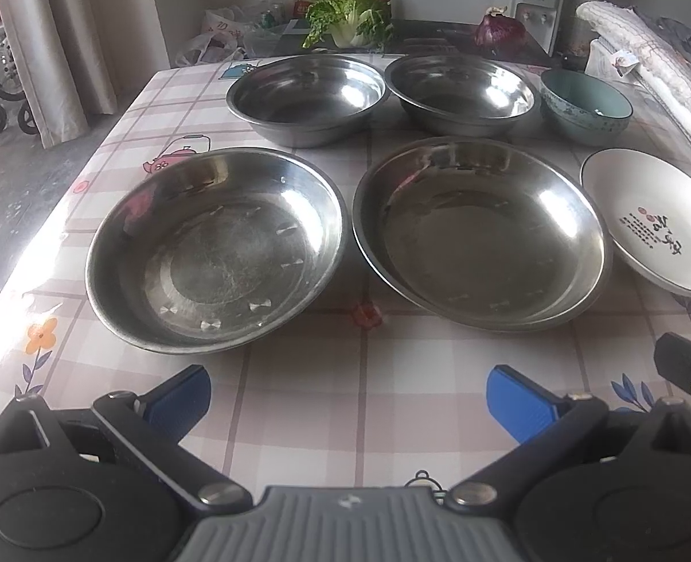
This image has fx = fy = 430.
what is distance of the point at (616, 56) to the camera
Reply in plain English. The range from the camera to the point at (616, 56) is 0.615 m.
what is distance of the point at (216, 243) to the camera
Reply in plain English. The range from the camera to the point at (216, 243) is 0.324 m.
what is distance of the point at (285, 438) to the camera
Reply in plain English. The range from the camera to the point at (285, 438) is 0.234 m.
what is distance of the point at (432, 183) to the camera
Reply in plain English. The range from the camera to the point at (432, 183) is 0.348 m.
